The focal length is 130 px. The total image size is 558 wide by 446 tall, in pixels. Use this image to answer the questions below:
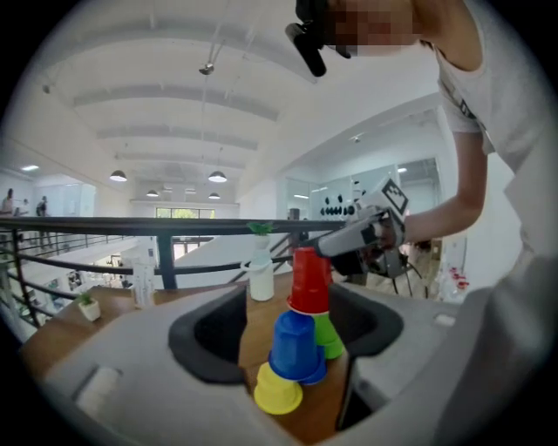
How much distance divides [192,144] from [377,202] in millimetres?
5088

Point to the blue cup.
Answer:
[297, 344]

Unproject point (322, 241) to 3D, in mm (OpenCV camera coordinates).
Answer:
(43, 24, 150)

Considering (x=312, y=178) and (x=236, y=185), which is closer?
(x=312, y=178)

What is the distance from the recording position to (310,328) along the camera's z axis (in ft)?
0.420

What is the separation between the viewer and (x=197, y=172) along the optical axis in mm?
4704

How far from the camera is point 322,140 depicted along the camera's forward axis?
182.6cm

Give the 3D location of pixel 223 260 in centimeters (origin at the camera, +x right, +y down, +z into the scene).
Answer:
(-93.8, 59.4, 184.6)

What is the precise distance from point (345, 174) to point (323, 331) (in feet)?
13.300

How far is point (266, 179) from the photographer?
362.1 cm

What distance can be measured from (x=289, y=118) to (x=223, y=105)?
62.04 inches

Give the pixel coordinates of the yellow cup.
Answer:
(276, 392)

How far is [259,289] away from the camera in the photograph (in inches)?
16.07

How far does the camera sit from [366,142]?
110.20 inches

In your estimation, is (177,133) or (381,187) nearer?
(381,187)

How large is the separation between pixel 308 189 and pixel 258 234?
415.4cm

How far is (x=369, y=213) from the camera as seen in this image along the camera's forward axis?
7.18 inches

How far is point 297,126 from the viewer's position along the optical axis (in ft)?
7.721

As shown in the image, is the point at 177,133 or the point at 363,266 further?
the point at 177,133
